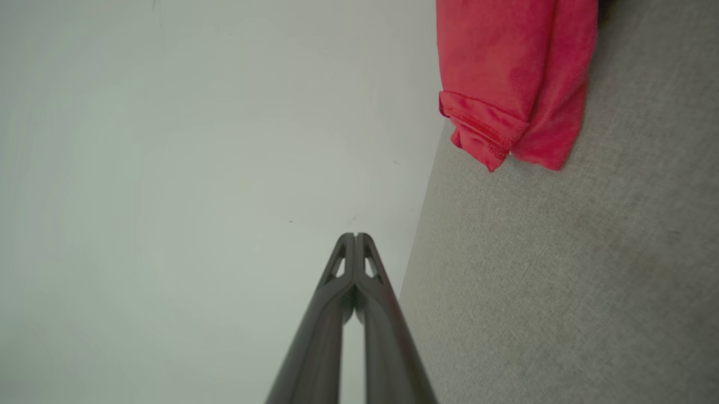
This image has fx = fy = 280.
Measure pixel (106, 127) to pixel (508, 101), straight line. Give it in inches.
30.5 in.
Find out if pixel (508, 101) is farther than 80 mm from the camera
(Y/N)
Y.
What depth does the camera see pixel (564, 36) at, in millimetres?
134 mm.
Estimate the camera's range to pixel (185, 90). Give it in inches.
22.0 in.
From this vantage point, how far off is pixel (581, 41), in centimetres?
12.9 cm.
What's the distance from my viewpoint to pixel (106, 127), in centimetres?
58.0 cm.
